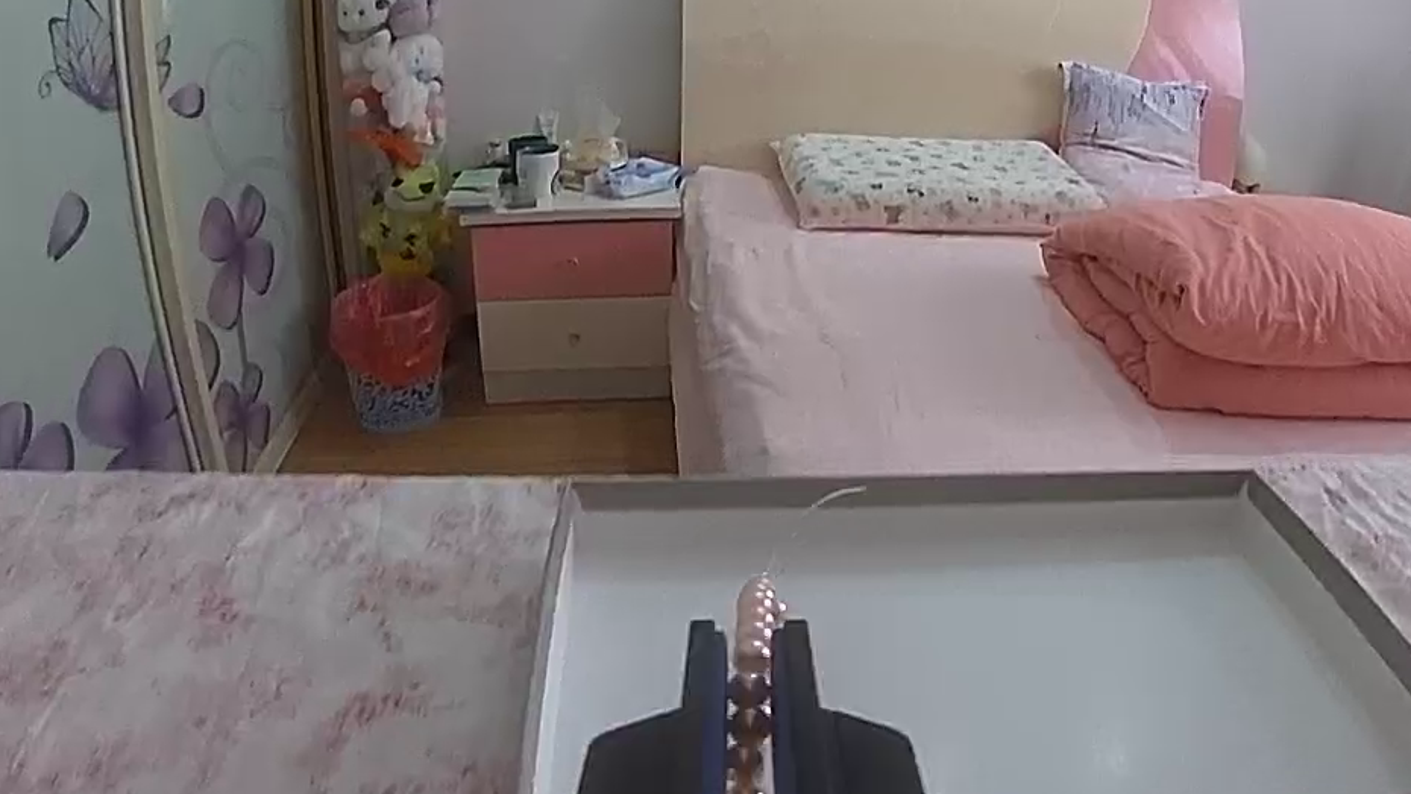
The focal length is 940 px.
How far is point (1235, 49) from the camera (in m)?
2.109
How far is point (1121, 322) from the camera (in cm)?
135.9
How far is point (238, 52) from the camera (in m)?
1.535
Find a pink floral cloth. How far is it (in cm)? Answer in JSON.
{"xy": [64, 717], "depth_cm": 27.5}
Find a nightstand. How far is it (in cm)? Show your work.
Position in the image: (569, 278)
Endpoints: (567, 193), (574, 398)
Apparent size = √((574 - 567)² + (398 - 193)²) = 205 px
Actual size ≈ 45.5 cm
Depth = focal length · actual size / apparent size = 940 · 45.5 / 205 = 208.6 cm
